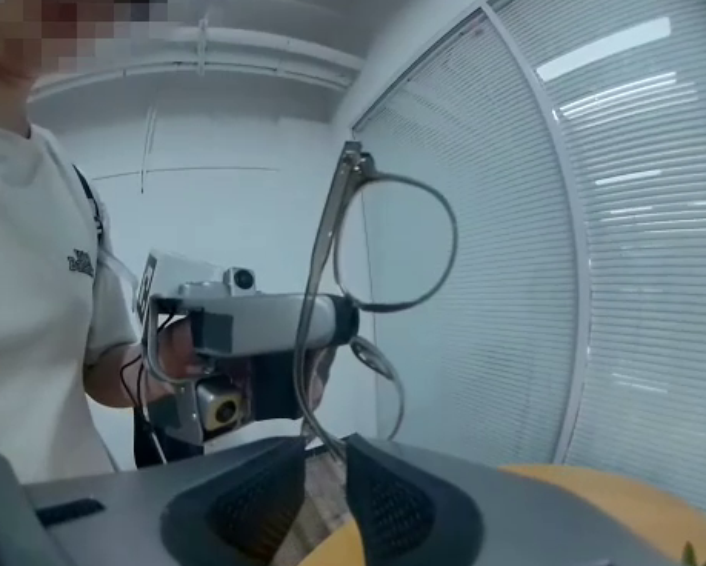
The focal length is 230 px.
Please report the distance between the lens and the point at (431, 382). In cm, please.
about 103.8 centimetres

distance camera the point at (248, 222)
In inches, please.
about 53.8 inches

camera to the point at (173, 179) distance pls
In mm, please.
about 1176 millimetres

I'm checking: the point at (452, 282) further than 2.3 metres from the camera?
no

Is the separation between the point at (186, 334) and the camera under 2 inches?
no

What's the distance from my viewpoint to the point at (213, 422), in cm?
about 12.5 centimetres

